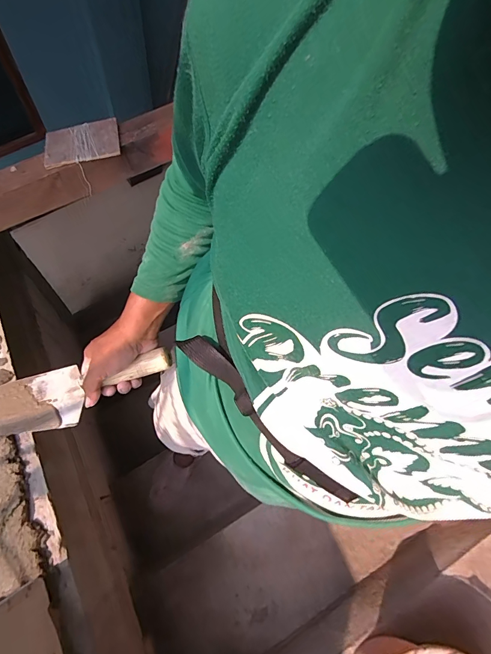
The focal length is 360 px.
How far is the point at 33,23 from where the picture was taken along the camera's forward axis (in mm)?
487

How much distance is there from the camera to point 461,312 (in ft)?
0.570

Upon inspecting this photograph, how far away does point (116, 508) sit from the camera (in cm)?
109.8

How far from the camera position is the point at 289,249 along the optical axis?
193 mm

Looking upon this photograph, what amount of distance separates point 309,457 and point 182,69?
0.274 m

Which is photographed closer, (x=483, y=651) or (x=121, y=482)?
(x=483, y=651)

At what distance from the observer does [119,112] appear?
80.6cm

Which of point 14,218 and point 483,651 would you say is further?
point 483,651

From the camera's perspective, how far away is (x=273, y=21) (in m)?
0.151

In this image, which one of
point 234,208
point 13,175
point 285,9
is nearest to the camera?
point 285,9

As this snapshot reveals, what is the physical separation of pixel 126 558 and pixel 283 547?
432mm

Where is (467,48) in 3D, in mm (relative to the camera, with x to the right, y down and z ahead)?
(74, -96, 128)

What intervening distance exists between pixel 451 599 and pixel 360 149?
110.3 cm

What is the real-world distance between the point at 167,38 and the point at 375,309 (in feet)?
2.855

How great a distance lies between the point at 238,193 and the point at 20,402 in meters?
0.501

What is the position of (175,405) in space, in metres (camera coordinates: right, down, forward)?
(-0.121, 0.124, 0.587)

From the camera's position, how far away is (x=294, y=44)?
0.501 ft

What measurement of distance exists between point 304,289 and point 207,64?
0.431 feet

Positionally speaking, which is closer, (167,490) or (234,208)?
(234,208)

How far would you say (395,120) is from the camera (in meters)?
0.145

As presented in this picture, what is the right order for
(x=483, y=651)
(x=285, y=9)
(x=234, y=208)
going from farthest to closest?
(x=483, y=651)
(x=234, y=208)
(x=285, y=9)

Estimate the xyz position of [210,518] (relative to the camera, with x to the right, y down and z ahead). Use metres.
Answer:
(-0.125, 0.586, 1.173)

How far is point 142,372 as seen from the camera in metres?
0.485
